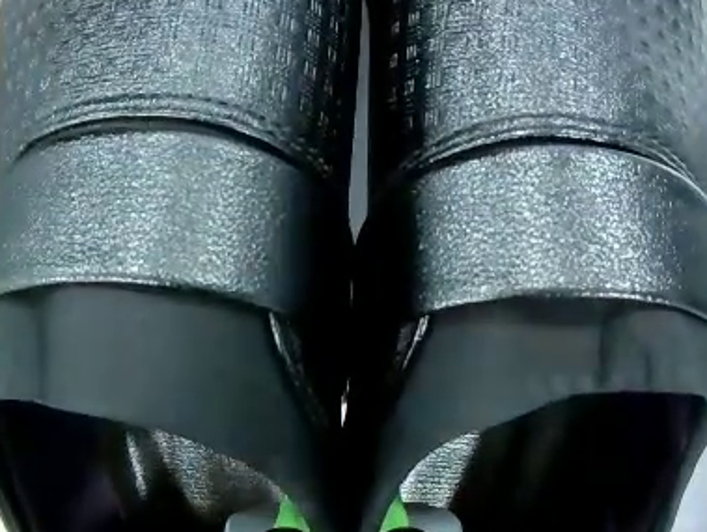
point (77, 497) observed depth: 5 inches
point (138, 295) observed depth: 4 inches
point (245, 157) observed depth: 4 inches
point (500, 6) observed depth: 4 inches
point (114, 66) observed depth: 4 inches
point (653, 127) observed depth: 4 inches
